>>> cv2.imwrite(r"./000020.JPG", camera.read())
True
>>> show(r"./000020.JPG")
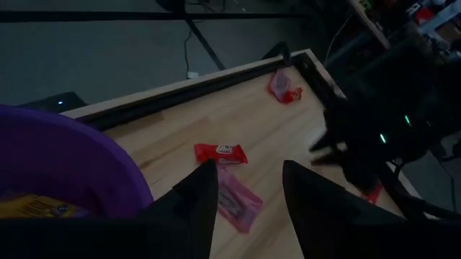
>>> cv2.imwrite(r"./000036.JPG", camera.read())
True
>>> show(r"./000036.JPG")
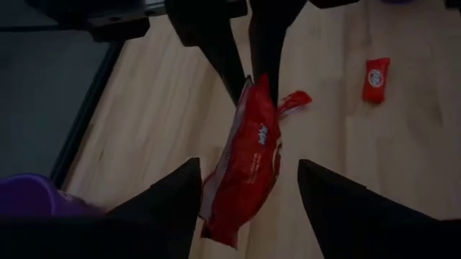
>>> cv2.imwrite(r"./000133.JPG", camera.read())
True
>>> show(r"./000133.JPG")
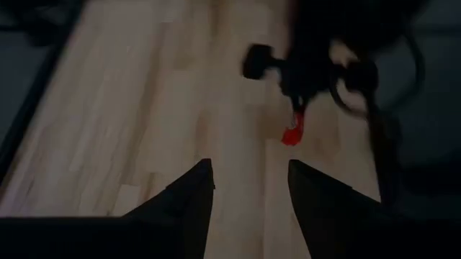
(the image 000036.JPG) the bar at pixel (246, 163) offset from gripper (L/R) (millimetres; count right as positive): -3
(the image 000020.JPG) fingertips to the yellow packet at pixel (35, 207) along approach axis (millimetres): 64
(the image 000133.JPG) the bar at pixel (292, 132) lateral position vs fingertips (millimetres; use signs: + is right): 105
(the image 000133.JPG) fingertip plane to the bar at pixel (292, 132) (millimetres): 330
